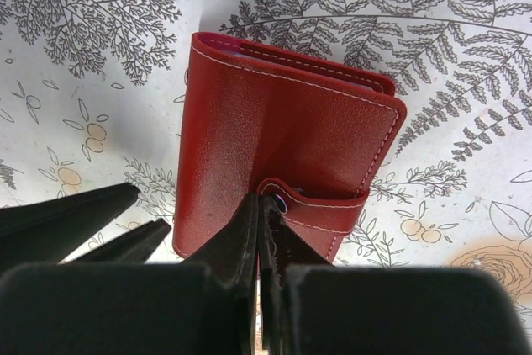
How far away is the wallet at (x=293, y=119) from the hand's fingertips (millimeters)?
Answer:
about 40 mm
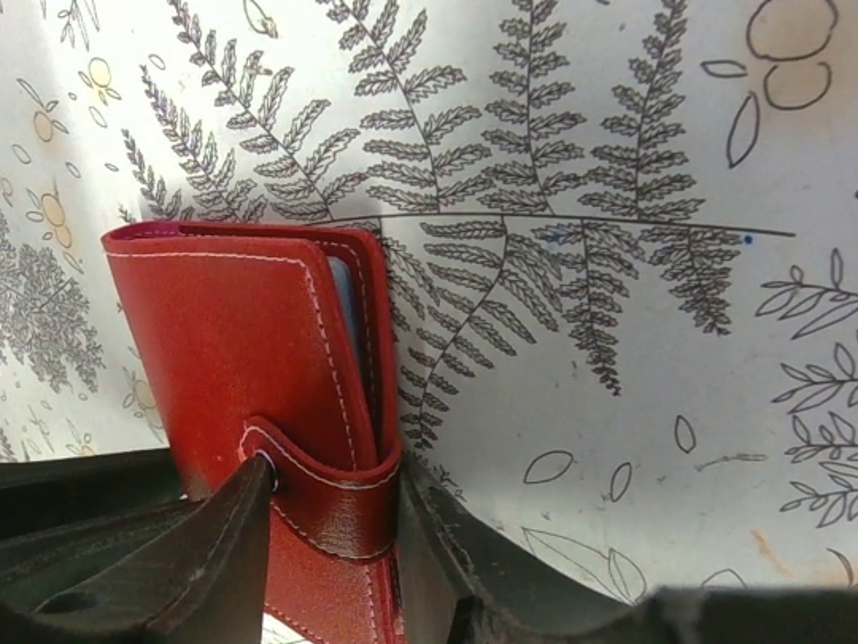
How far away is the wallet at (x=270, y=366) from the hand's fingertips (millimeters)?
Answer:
about 30 mm
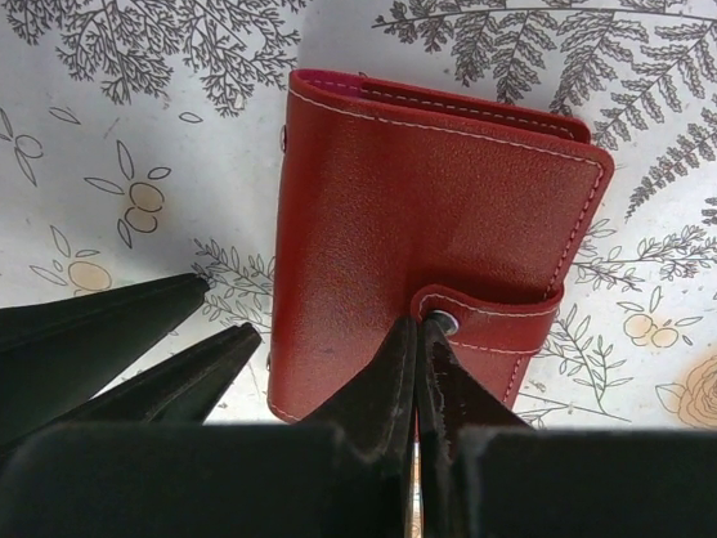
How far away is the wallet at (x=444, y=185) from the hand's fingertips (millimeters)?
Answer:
about 41 mm
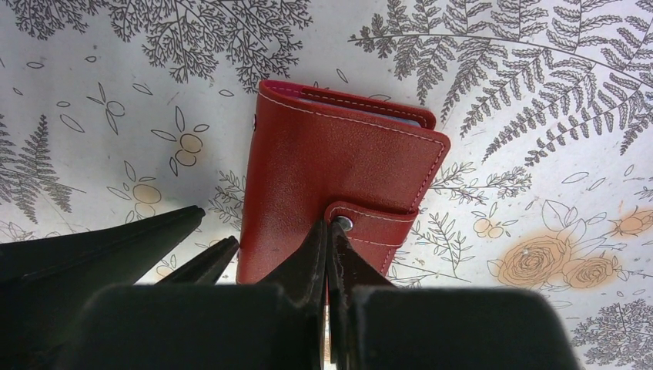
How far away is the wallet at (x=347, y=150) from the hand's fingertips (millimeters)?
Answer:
about 39 mm
